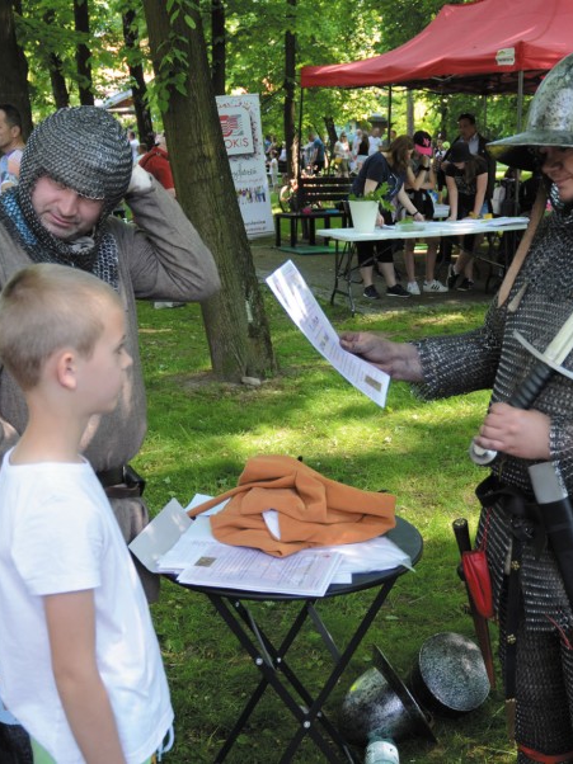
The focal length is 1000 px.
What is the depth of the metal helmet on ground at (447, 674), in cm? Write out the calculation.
Opposite edges: (451, 631), (451, 717)
Physical span ≈ 28.0 cm
Apparent span = 717 - 631 = 86 px
Depth = focal length · physical span / apparent span = 1000 · 28.0 / 86 = 325.6 cm
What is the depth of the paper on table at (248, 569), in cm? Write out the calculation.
Opposite edges: (184, 568), (333, 578)
Physical span ≈ 32.8 cm
Apparent span = √((333 - 184)² + (578 - 568)²) = 149 px
Depth = focal length · physical span / apparent span = 1000 · 32.8 / 149 = 220.1 cm
